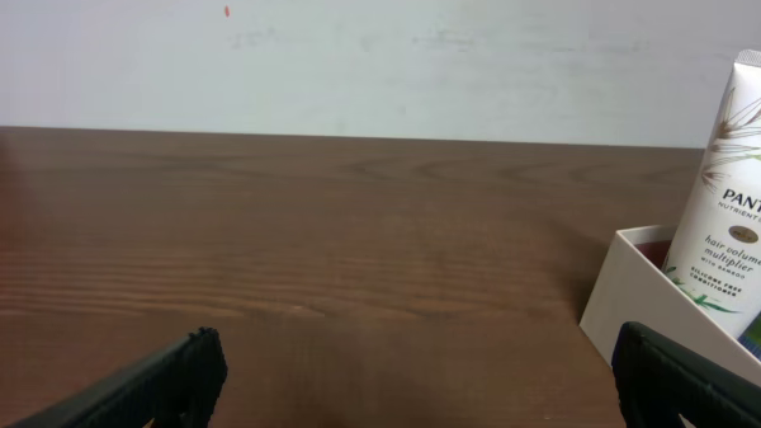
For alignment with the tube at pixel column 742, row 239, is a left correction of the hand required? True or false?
false
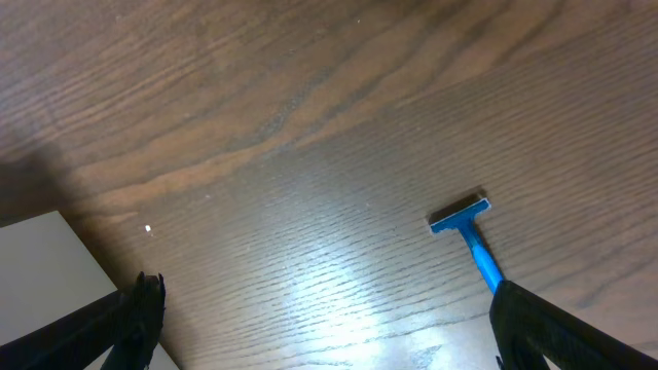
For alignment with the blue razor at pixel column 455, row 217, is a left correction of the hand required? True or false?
false
